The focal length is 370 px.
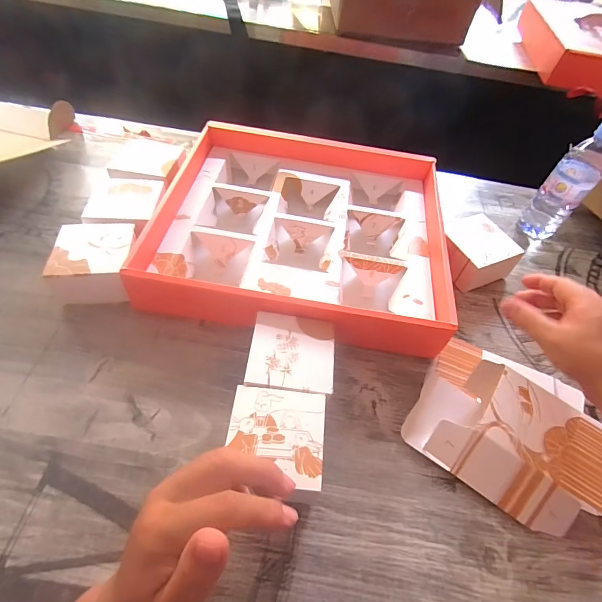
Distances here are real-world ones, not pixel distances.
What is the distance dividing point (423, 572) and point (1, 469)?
1.291ft

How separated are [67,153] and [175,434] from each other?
1.744 feet

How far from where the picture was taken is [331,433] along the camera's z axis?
386mm

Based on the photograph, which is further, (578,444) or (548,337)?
(578,444)

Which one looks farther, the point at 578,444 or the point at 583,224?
the point at 583,224

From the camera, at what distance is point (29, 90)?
1515 millimetres

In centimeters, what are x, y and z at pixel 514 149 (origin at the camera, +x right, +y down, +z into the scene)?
(51.7, -36.7, 90.4)

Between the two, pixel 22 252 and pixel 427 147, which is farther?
pixel 427 147

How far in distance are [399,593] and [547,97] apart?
96.0cm

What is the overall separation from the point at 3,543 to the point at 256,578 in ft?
0.70

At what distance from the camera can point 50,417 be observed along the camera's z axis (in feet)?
1.23

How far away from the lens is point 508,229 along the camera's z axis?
24.44 inches

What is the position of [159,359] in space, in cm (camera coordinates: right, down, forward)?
(-16.0, 6.6, 42.0)

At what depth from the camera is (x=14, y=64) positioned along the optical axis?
143.3cm

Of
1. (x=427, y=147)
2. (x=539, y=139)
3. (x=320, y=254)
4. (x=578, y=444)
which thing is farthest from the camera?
(x=427, y=147)

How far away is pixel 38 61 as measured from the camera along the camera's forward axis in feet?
4.83

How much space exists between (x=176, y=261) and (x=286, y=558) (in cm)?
33.5

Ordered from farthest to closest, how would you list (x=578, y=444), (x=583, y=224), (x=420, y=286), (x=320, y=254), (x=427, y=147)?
(x=427, y=147), (x=583, y=224), (x=320, y=254), (x=420, y=286), (x=578, y=444)

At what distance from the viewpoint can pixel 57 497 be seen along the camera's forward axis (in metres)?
0.33

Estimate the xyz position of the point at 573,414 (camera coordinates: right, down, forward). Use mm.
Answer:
(281, 117, 384)

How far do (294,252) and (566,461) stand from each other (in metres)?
0.38

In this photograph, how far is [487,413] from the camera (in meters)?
0.38

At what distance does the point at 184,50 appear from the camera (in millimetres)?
1122
